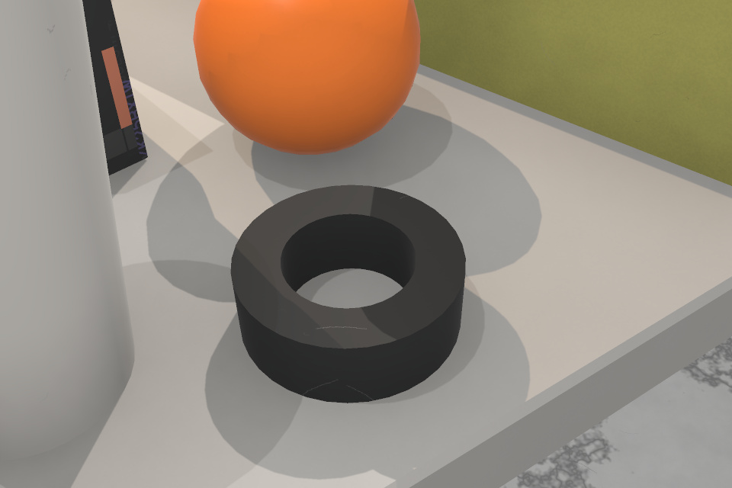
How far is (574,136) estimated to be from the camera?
264 mm

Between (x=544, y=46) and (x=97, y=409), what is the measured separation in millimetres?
168

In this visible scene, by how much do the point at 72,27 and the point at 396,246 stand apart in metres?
0.099

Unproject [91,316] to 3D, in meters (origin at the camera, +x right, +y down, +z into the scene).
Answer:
(-0.055, 0.015, 0.168)

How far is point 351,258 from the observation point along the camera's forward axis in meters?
0.219

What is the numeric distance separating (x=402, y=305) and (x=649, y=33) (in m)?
0.113

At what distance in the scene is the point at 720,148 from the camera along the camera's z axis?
24.1 centimetres

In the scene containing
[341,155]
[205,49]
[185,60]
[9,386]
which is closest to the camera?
[9,386]

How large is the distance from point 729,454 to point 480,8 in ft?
3.521

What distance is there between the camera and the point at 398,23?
228 millimetres

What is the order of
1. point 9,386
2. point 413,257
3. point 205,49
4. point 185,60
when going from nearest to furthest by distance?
point 9,386 < point 413,257 < point 205,49 < point 185,60

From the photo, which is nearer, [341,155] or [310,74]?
[310,74]

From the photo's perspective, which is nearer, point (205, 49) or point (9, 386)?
point (9, 386)

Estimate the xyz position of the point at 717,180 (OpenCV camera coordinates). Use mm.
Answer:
(104, -19, 247)

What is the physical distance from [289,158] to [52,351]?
4.43 inches

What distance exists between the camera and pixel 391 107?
0.783 ft

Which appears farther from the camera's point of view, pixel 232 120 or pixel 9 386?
pixel 232 120

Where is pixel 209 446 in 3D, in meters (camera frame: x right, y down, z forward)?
(-0.034, 0.044, 0.182)

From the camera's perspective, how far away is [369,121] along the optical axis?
0.773 feet

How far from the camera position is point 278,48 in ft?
0.711

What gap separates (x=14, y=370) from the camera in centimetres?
16.0

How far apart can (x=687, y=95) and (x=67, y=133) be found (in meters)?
0.173

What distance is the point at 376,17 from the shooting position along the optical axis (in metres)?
0.222
